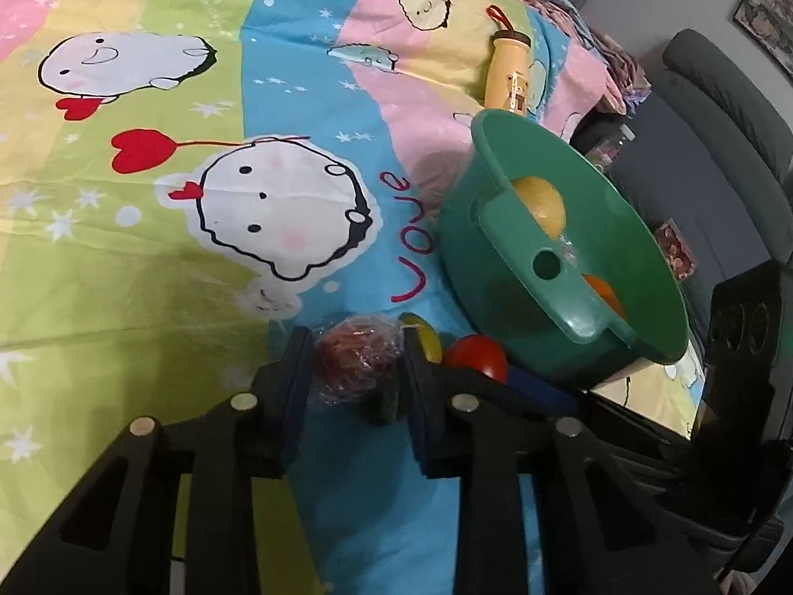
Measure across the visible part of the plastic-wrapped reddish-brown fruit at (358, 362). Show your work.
Actual span ≈ 3.0 cm
Edges: (354, 316), (361, 396)
Apparent span = √((361 − 354)² + (396 − 316)²) = 80 px
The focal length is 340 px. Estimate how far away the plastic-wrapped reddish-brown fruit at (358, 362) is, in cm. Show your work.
Depth = focal length × actual span / apparent span = 340 × 3.0 / 80 = 12.8 cm
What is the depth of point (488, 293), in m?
0.158
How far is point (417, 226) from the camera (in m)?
0.212
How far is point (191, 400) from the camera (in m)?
0.102
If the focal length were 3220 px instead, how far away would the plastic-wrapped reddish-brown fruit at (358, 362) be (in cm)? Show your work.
Depth = focal length × actual span / apparent span = 3220 × 3.0 / 80 = 120.8 cm
